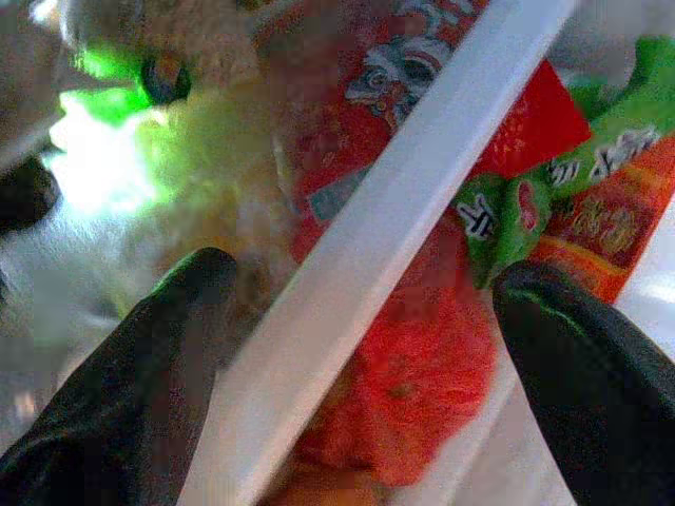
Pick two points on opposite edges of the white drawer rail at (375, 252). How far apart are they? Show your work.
Actual size ~ 2.6 cm
Edges: (331, 224), (404, 271)
Apparent size = sqrt((404 - 331)**2 + (271 - 224)**2) = 87 px
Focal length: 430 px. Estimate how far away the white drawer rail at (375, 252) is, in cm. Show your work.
Distance = focal length * actual size / apparent size = 430 * 2.6 / 87 = 12.9 cm
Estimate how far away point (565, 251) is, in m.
0.259
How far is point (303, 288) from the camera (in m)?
0.123
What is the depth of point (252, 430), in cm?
10.7
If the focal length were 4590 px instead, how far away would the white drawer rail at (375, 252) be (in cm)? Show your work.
Distance = focal length * actual size / apparent size = 4590 * 2.6 / 87 = 137.2 cm
